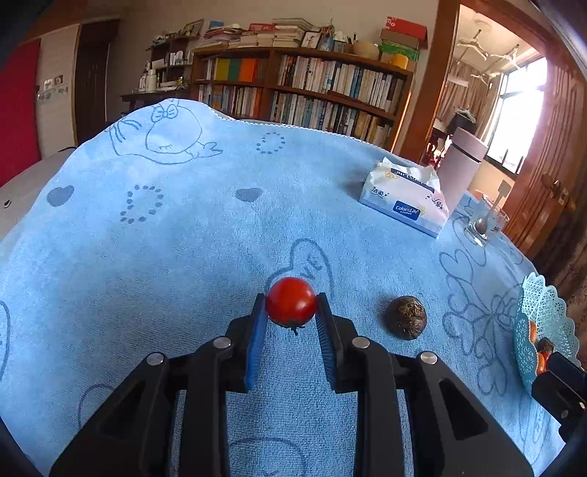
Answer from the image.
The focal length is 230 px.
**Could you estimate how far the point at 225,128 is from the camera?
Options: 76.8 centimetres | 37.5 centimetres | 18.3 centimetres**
37.5 centimetres

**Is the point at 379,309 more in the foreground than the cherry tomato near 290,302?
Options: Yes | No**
No

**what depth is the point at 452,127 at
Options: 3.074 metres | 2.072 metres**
3.074 metres

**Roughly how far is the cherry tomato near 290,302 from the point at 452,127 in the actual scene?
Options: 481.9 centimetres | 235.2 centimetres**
481.9 centimetres

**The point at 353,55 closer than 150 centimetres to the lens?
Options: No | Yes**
Yes

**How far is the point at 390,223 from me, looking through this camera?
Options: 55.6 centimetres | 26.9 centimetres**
26.9 centimetres

